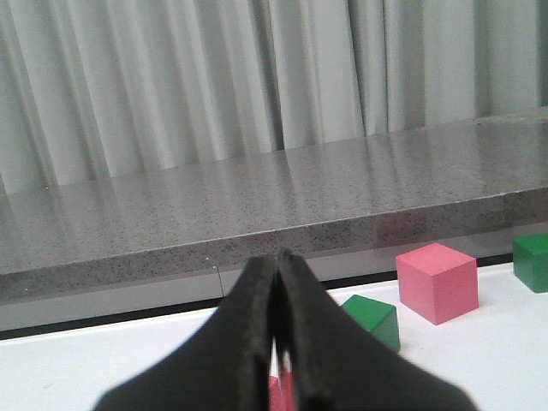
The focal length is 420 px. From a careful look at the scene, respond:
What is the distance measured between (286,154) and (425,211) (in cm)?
57.0

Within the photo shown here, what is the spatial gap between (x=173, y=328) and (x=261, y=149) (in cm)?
69.3

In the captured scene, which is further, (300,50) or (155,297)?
(300,50)

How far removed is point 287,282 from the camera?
0.324 feet

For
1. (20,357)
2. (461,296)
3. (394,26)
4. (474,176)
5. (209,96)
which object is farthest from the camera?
(209,96)

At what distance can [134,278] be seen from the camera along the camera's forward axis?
1.815 feet

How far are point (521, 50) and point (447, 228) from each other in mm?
775

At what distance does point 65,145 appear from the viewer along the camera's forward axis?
1.15m

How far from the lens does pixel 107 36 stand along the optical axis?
1109 millimetres

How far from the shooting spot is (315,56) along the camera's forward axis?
3.518ft

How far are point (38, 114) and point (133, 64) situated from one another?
0.934ft

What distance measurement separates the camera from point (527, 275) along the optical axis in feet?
1.58

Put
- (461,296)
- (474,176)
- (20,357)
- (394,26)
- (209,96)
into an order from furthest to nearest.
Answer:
(209,96) → (394,26) → (474,176) → (20,357) → (461,296)

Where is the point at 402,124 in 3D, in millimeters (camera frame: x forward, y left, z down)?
(1113, -337, -164)

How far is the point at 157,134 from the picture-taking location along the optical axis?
3.706ft

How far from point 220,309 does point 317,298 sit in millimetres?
21

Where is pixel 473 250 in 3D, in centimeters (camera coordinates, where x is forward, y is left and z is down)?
(54.4, -25.6, 8.2)

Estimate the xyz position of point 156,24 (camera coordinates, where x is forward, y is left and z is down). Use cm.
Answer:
(108.1, 30.3, -41.4)

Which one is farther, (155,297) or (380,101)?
(380,101)

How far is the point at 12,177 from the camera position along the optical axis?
115.3 centimetres

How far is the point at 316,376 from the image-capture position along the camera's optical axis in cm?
6.1

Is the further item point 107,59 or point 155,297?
point 107,59

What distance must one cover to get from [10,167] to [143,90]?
0.42 meters
